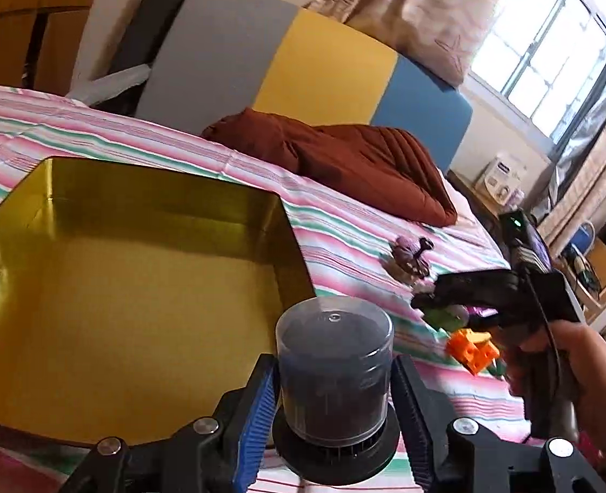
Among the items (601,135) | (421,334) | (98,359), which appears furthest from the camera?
(601,135)

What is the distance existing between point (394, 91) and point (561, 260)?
1.405m

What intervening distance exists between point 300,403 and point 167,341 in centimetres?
15.9

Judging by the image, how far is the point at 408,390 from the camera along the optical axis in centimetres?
8.8

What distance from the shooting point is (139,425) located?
0.553ft

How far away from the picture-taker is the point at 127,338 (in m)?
0.214

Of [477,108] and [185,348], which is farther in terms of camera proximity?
[477,108]

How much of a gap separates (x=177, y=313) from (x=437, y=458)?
232mm

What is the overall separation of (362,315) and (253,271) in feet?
0.718

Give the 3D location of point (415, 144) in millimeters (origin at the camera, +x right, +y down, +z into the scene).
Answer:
(264, -248, 742)

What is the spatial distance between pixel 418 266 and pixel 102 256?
1.249ft

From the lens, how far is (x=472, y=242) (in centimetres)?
73.9

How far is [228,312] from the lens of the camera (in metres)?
0.273

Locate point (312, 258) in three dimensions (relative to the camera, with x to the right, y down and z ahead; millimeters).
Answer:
(11, 14, 387)

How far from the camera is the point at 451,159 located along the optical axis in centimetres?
114.1

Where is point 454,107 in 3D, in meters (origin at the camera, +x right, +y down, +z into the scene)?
(0.546, -0.525, 1.066)

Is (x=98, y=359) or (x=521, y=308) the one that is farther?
(x=521, y=308)

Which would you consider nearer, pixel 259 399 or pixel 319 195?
pixel 259 399

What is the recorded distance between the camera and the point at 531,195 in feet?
5.088

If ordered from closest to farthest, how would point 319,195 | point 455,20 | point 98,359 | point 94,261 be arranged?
point 98,359 < point 94,261 < point 319,195 < point 455,20

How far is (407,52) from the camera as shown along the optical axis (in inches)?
39.37

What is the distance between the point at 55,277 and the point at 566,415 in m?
0.410

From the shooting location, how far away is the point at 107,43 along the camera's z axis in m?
1.019
